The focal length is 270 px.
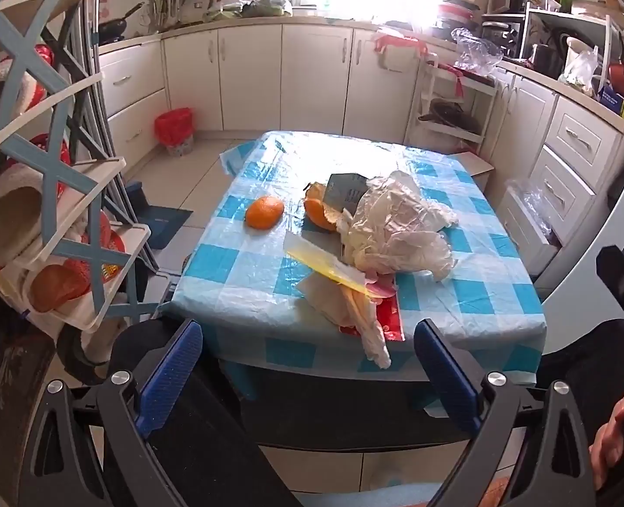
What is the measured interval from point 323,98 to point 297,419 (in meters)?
1.47

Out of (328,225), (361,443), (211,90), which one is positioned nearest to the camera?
(328,225)

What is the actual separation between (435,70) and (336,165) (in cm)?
91.3

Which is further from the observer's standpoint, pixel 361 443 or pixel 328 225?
pixel 361 443

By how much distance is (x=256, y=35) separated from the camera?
105.6cm

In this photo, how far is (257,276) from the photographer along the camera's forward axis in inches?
12.07

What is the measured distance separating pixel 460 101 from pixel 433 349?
155.0cm

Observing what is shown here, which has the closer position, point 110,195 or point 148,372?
point 148,372

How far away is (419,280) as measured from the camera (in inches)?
12.57

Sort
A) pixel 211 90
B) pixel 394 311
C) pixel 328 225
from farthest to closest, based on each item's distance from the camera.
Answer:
1. pixel 211 90
2. pixel 328 225
3. pixel 394 311

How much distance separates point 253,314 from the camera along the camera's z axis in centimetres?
26.9

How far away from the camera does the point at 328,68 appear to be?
3.859ft

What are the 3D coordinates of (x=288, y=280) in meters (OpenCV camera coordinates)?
(-0.027, 0.032, 0.307)

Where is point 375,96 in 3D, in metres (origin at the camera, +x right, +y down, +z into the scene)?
(0.353, -0.854, 1.255)

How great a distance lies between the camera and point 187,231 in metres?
0.98

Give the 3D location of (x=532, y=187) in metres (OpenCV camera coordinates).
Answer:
(0.823, -0.238, 0.721)

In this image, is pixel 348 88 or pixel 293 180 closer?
pixel 293 180

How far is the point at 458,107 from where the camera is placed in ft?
3.60

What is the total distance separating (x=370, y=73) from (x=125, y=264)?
1.40 meters

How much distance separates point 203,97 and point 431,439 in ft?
6.21

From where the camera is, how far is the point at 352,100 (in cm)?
129.4

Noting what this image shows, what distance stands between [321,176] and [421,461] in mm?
702

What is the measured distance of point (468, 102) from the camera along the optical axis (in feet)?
3.72
